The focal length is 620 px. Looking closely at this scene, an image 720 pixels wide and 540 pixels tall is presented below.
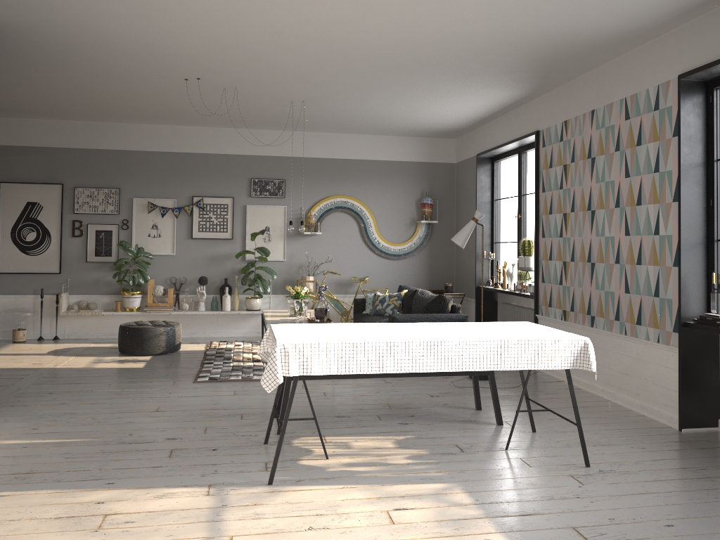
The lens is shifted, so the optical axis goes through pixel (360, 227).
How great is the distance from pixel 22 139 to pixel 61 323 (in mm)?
2570

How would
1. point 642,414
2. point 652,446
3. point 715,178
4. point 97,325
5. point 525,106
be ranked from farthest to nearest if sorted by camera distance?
1. point 97,325
2. point 525,106
3. point 642,414
4. point 715,178
5. point 652,446

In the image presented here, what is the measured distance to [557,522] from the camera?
300cm

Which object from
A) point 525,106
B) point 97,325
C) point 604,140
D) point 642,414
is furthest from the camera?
point 97,325

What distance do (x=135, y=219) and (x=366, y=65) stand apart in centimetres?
455

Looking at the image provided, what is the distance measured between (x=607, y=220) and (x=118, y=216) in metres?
6.39

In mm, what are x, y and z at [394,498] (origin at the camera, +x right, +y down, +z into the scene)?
(178, 1417, 3256)

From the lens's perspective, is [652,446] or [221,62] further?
[221,62]

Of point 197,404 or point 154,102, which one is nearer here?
point 197,404

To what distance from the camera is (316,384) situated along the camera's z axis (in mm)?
5892

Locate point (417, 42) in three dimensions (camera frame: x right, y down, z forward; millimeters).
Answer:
(472, -1522, 5121)

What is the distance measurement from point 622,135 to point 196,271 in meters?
5.94

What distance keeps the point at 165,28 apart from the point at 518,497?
412 cm

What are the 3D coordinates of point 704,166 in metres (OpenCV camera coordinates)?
(2.56, -0.45, 4.62)

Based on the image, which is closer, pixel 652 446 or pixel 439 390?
pixel 652 446

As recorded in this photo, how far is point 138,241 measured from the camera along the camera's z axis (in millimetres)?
8699

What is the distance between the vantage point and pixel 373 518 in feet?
9.86

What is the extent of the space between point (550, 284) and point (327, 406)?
9.37 ft

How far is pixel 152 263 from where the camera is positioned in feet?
28.7

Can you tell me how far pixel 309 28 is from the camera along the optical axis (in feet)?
15.8

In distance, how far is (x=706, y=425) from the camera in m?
4.56

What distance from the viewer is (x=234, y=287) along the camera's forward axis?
894cm

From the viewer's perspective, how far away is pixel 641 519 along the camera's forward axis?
3.03 m
